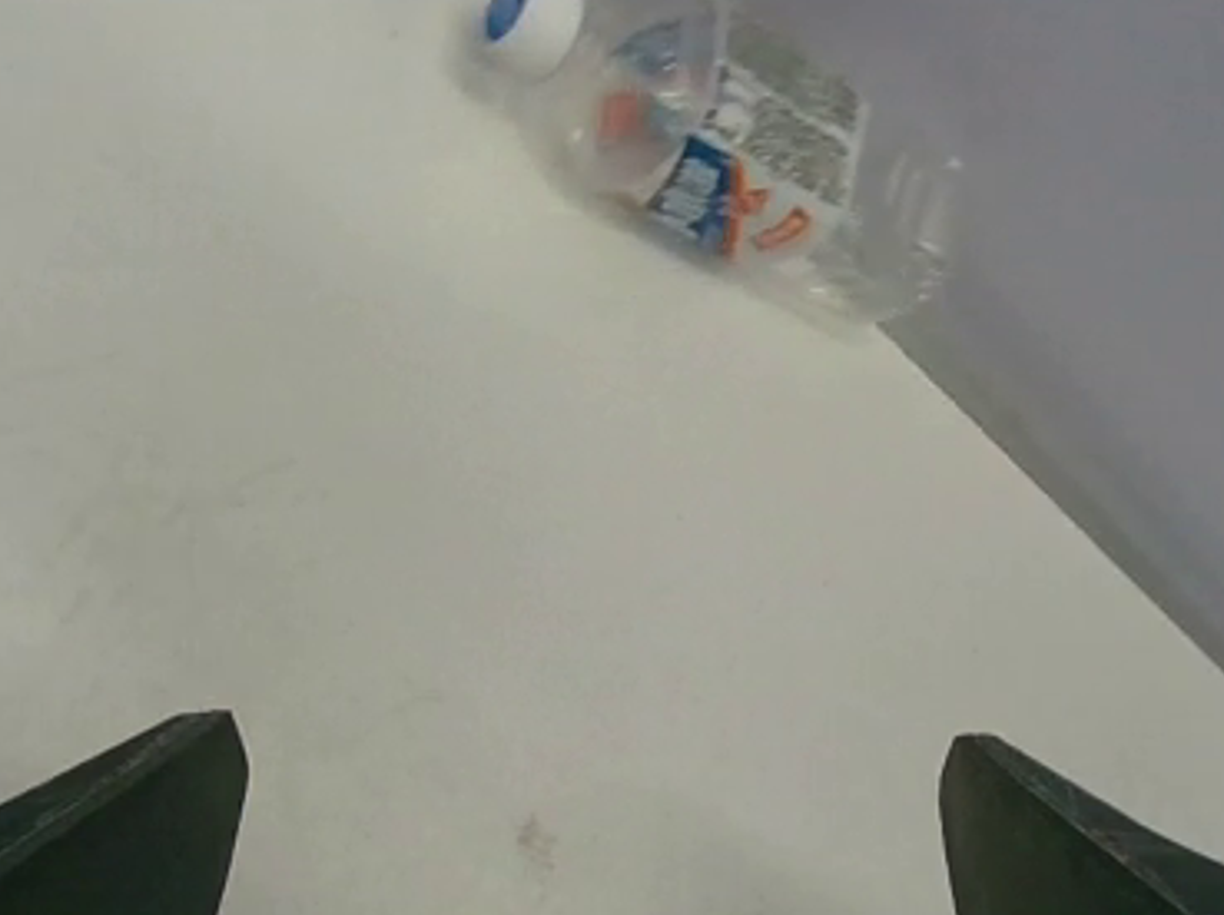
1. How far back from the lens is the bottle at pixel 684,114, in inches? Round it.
Somewhere near 16in.
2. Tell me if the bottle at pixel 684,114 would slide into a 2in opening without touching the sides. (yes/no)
no
